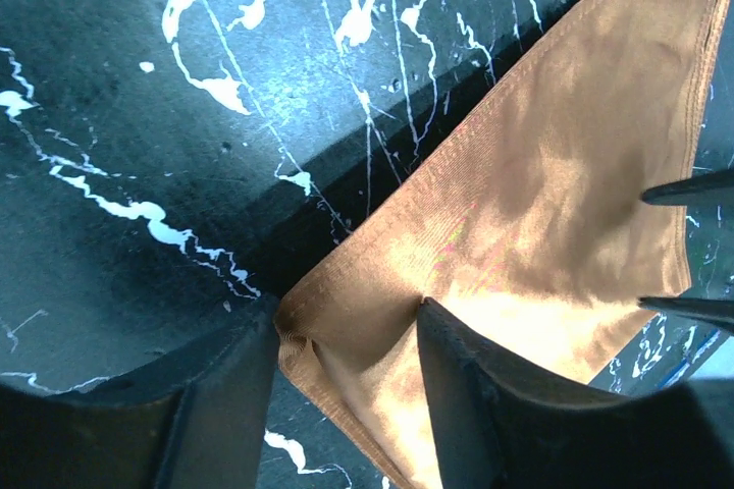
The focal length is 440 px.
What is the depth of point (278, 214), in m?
0.136
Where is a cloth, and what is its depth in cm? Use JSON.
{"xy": [515, 233], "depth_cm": 19.4}
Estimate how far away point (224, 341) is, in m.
0.098
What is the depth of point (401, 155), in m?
0.150
